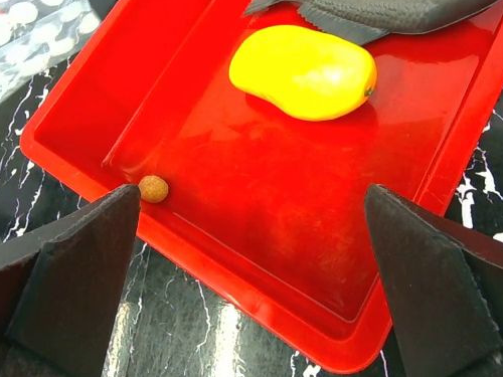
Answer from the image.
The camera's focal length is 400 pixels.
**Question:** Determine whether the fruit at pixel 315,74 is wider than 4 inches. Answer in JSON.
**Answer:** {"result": false}

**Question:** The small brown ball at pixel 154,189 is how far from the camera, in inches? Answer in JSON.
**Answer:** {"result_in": 12.4}

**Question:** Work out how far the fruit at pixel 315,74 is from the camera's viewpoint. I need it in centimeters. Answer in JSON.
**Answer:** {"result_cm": 27.1}

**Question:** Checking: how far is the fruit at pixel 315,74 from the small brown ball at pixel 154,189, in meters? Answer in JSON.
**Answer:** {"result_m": 0.154}

